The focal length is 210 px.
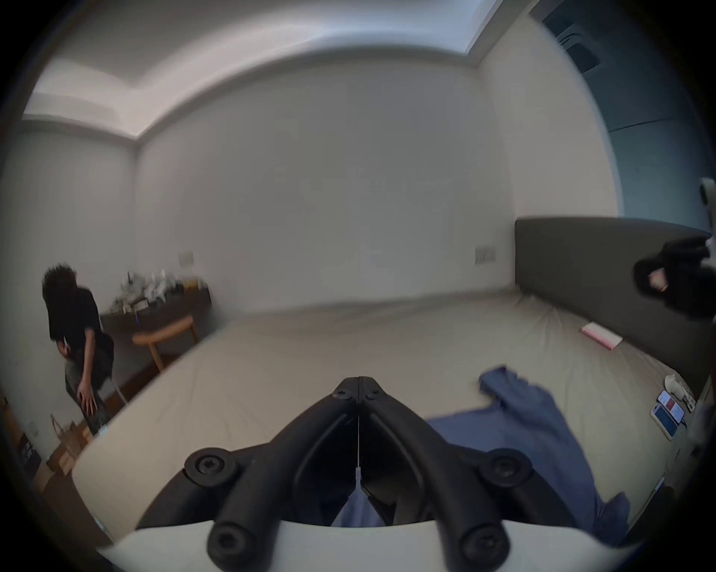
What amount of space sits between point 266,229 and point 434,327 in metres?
1.147

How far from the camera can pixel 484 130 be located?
106.7 cm

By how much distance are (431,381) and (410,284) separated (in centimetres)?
82.2

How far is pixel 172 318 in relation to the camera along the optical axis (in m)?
0.967

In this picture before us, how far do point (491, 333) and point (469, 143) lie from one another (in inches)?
48.51

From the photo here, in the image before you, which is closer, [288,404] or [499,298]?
[288,404]

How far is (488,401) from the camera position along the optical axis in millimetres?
441

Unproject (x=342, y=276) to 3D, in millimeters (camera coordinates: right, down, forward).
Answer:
(-102, -63, 1323)

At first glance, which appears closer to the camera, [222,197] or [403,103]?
[403,103]

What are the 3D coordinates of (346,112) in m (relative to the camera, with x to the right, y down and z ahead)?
(-0.075, -1.142, 1.079)

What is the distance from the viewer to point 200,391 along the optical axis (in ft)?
1.820

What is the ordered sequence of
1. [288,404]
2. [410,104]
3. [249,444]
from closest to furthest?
[249,444], [288,404], [410,104]

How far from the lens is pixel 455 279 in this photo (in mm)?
1316

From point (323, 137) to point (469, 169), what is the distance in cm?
97.6

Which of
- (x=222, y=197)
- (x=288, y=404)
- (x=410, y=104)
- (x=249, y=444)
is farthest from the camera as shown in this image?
(x=222, y=197)

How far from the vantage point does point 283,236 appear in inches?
49.93

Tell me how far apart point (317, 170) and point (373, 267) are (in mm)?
706

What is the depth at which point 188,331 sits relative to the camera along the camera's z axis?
1.095 metres

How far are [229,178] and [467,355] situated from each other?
1.711 meters

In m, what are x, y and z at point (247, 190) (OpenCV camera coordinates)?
(-0.742, -0.646, 1.199)

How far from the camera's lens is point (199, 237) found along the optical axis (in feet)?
4.161

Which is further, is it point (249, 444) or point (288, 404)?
point (288, 404)

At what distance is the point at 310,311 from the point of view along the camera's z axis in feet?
4.275
